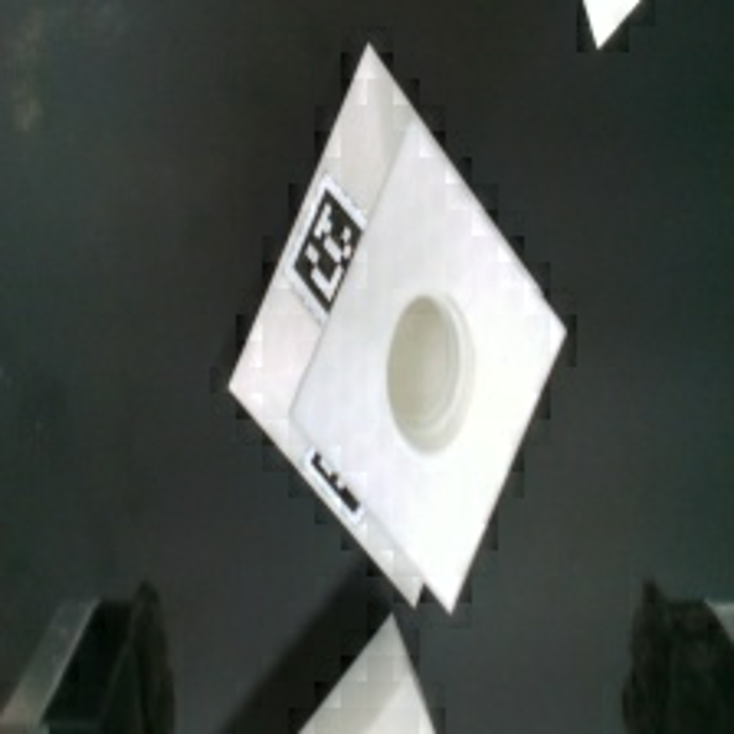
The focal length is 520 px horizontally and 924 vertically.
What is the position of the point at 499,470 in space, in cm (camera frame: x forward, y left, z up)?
(14.6, -3.6, -1.7)

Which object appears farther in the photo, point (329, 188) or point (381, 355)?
point (329, 188)

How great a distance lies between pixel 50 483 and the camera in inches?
7.36

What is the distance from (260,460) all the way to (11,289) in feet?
0.301

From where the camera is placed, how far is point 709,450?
0.762ft

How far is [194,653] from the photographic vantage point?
0.200 metres

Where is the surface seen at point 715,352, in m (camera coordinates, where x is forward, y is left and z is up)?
(0.229, -0.152, 0.002)

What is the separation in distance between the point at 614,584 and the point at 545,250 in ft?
0.295

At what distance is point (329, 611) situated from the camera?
0.208 metres

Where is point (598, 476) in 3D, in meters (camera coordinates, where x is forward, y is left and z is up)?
(0.224, -0.097, -0.028)

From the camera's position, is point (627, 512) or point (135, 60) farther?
point (627, 512)

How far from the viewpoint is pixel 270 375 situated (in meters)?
0.186

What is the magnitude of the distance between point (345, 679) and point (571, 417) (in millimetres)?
112

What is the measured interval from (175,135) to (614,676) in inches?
8.76

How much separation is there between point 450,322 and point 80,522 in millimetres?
141

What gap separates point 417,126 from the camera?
137 mm

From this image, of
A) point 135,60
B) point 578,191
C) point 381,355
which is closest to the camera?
point 381,355

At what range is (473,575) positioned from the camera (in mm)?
217

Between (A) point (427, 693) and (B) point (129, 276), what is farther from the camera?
(A) point (427, 693)

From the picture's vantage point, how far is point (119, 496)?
0.627ft

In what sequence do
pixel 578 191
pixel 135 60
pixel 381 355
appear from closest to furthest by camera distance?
pixel 381 355, pixel 135 60, pixel 578 191

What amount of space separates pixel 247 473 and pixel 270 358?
0.030 m

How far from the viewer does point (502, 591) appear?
220mm
